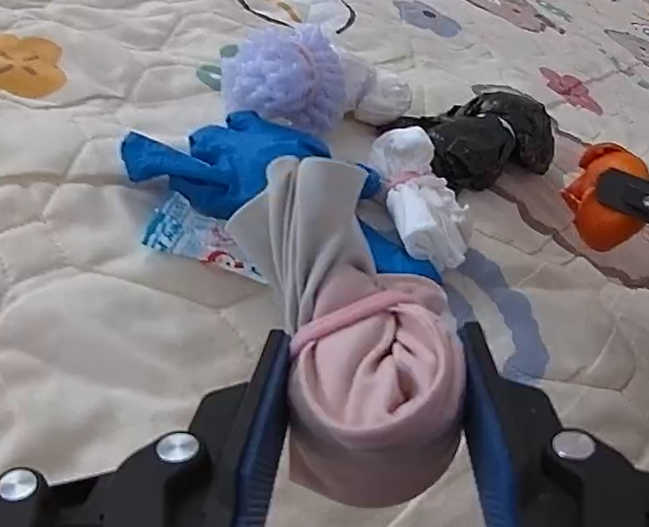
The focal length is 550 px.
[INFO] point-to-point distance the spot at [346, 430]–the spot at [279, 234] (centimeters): 5.1
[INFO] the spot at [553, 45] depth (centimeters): 63.9
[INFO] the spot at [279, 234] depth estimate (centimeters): 12.8
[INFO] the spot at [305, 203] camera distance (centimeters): 12.1
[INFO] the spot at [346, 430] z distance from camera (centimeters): 9.6
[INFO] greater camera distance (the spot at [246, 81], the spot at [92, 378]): spot at [246, 81]
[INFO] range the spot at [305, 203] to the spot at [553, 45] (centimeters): 66.3
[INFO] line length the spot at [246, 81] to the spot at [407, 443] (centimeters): 22.0
